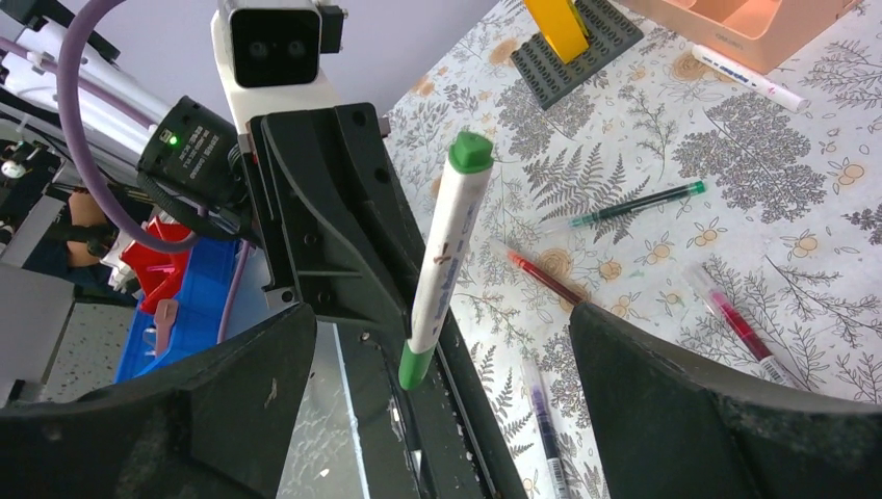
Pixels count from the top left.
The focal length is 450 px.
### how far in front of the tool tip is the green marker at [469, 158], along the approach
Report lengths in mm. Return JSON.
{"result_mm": 11}

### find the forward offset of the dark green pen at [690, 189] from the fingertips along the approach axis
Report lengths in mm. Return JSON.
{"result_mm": 196}

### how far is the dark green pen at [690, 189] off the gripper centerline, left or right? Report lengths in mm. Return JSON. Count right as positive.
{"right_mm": 202}

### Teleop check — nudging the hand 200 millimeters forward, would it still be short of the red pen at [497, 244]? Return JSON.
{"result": true}

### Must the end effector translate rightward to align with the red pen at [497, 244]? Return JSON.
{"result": true}

